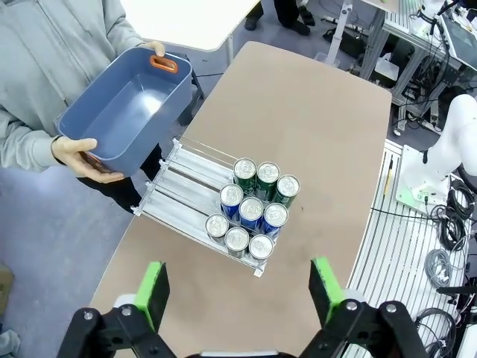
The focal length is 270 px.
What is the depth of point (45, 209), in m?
1.61
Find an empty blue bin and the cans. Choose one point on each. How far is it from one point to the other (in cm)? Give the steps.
Empty blue bin: at (122, 112), depth ~ 57.9 cm
Cans: at (253, 212), depth ~ 55.6 cm
Difference in the image plane ~ 38.2 cm
Depth difference = 57.9 - 55.6 = 2.3 cm
Total distance = sqrt(difference in the image plane**2 + depth difference**2) = sqrt(38.2**2 + 2.3**2) = 38.3 cm
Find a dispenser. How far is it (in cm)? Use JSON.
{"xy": [182, 190], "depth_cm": 72.2}
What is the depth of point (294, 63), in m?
0.91
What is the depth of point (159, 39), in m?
0.99
